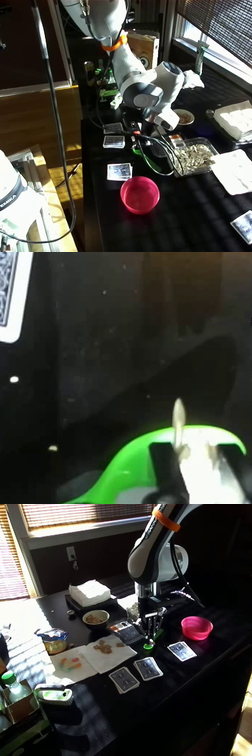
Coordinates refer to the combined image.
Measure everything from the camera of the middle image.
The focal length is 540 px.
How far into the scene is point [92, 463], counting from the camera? 19.0 centimetres.
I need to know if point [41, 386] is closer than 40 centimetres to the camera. Yes.
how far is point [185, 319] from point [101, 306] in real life 3.0 centimetres.
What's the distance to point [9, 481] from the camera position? 18.5 centimetres.
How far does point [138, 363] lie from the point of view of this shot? 19.2 centimetres.
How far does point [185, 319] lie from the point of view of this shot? 19.4 centimetres.
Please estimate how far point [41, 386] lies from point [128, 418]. 3.3 centimetres.
